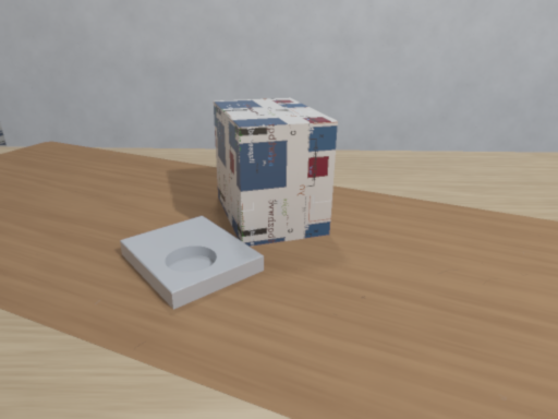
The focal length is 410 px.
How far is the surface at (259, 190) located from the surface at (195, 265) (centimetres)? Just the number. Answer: 6.0
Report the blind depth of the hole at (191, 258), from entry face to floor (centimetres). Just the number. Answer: 0.7
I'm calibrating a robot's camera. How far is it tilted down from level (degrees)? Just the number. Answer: 24
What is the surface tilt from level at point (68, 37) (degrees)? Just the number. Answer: 90
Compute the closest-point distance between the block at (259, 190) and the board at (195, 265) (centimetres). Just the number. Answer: 0.6
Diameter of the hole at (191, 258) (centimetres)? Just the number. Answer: 2.9
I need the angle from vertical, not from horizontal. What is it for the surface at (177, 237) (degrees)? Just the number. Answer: 90
